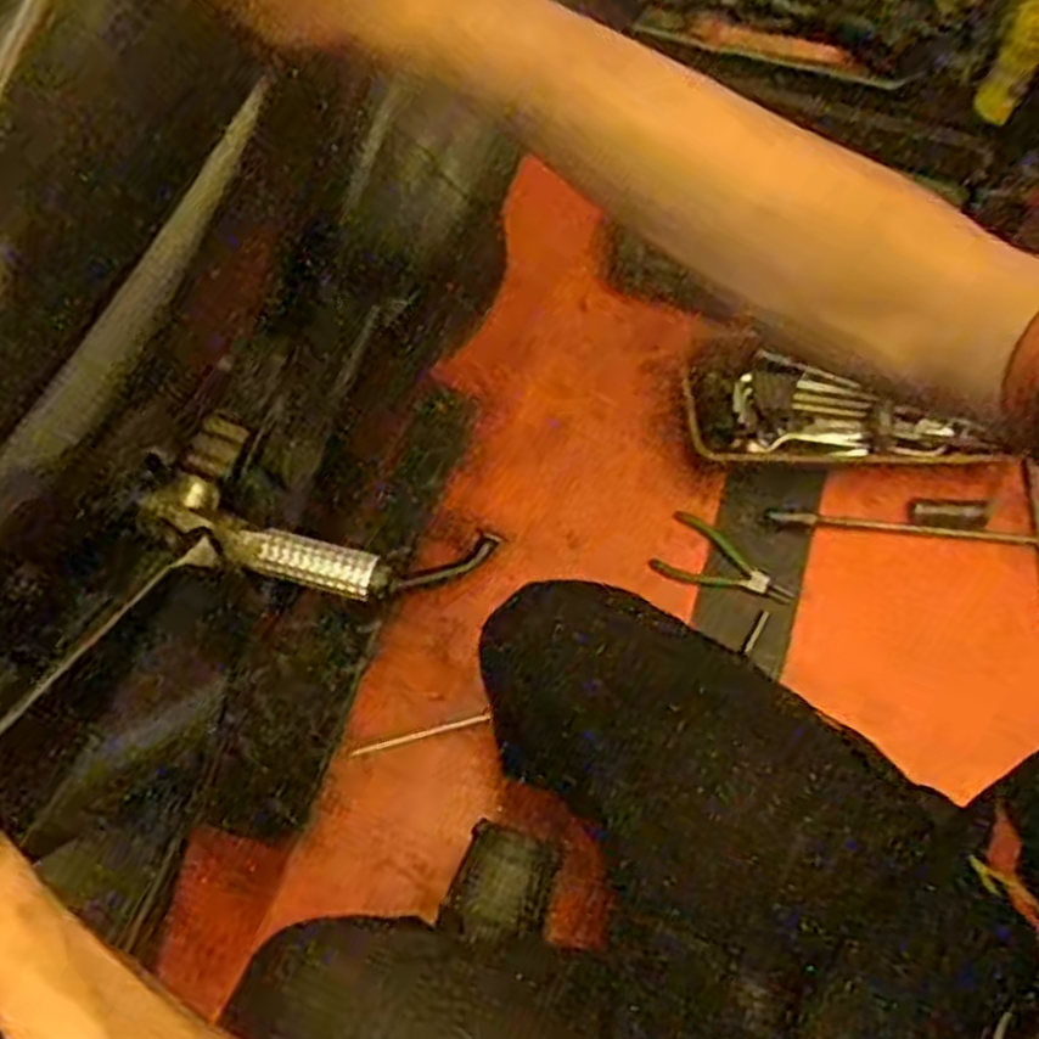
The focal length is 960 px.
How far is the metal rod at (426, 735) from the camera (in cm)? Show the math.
Edge pixels: (348, 754), (491, 715)
Actual span ≈ 14.0 cm
Apparent span = √((491 - 348)² + (754 - 715)²) = 148 px
Distance = focal length × actual span / apparent span = 960 × 14.0 / 148 = 90.8 cm
